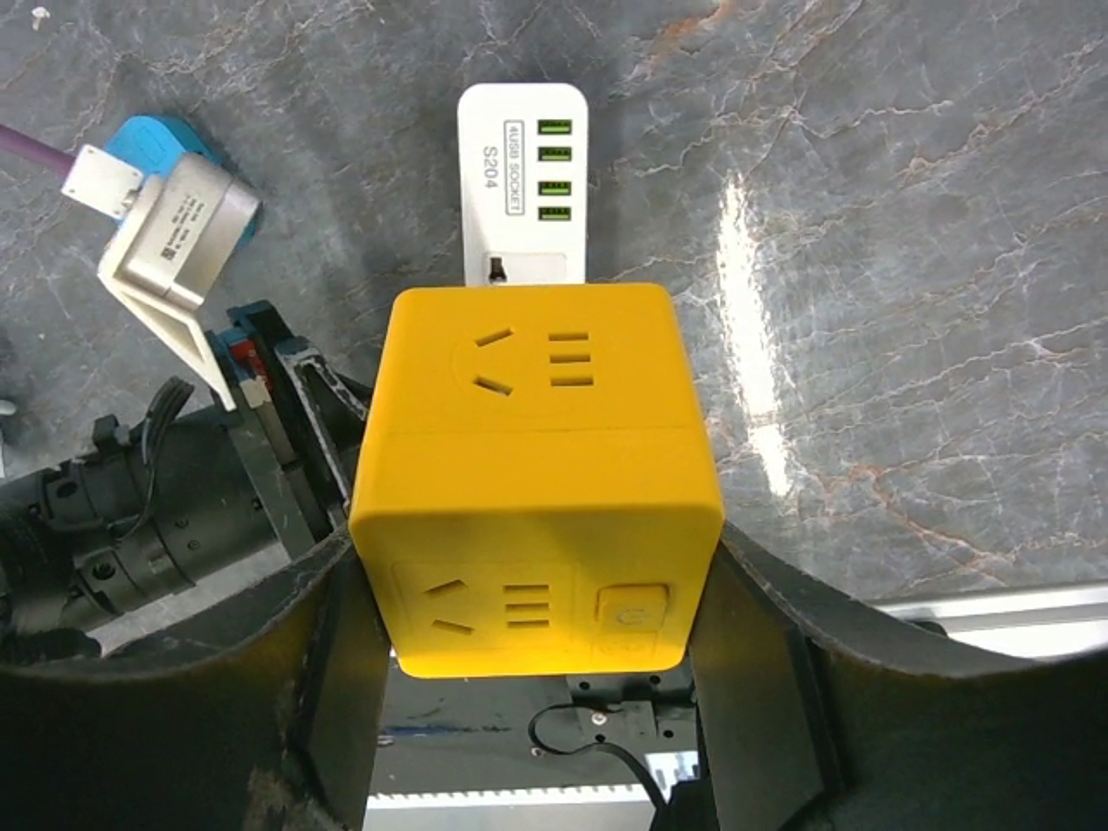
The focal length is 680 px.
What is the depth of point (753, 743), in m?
0.094
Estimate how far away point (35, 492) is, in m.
0.216
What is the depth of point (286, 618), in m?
0.084
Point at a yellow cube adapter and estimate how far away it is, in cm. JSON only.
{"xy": [537, 515], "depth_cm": 10.8}
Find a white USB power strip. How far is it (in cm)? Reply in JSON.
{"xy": [521, 130], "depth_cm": 25.2}
